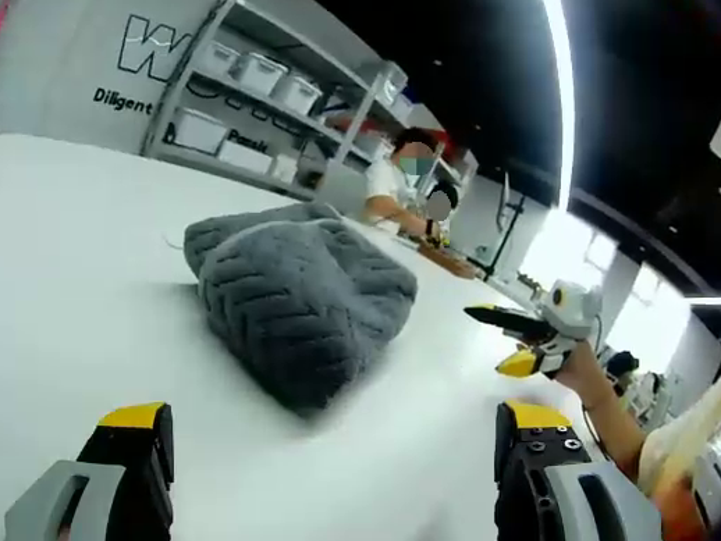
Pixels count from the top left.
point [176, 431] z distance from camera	100 mm
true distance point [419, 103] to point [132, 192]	4314 mm
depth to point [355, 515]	104 mm
